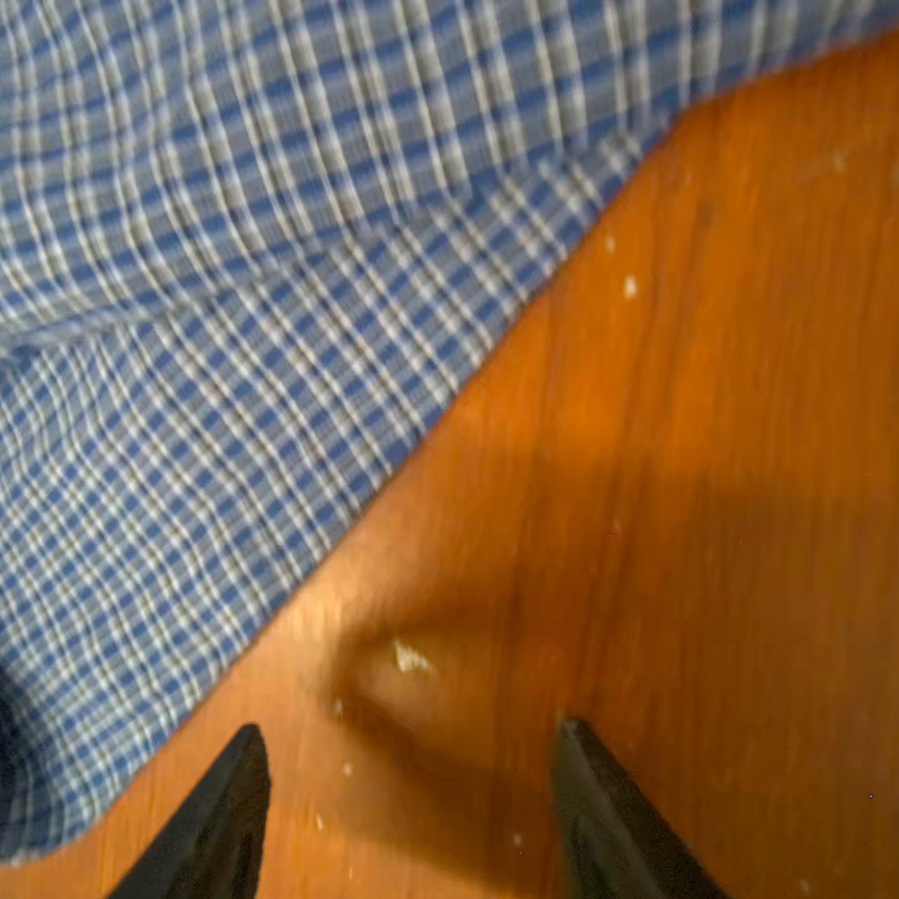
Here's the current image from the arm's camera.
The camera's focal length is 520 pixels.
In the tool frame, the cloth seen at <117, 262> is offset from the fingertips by 0.054 metres left, 0.074 metres up and 0.039 metres forward.
